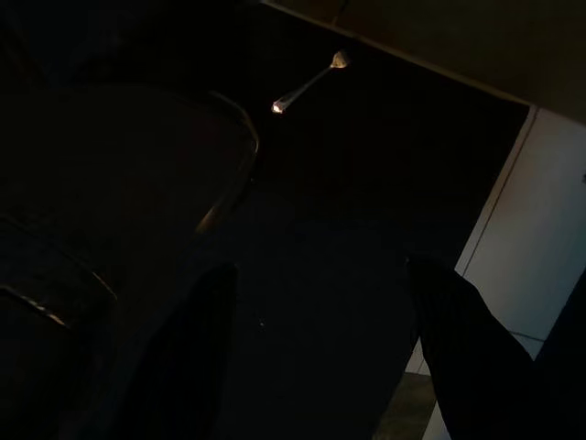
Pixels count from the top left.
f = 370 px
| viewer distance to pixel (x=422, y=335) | 9 centimeters. |
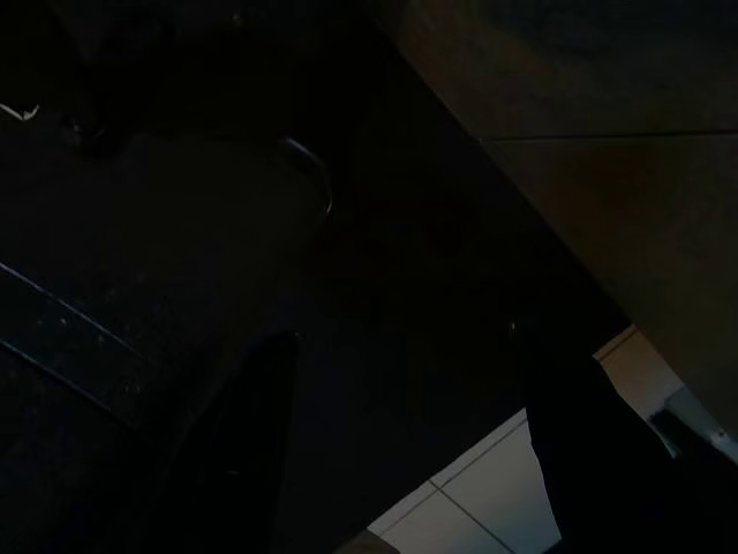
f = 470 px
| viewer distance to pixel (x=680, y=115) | 20 centimeters. |
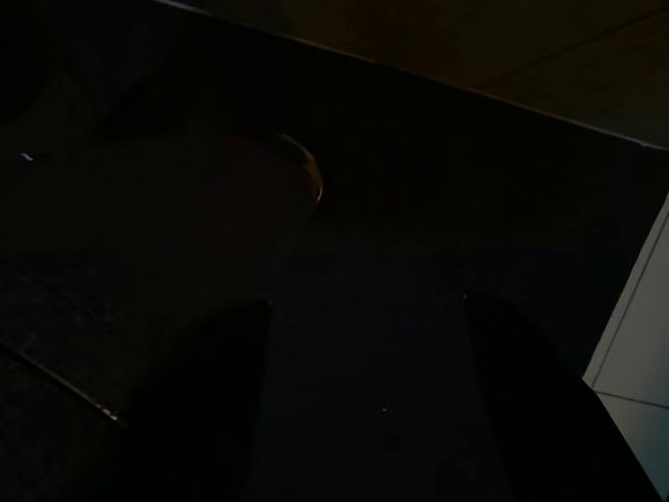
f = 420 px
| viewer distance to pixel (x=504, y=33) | 33 centimeters. |
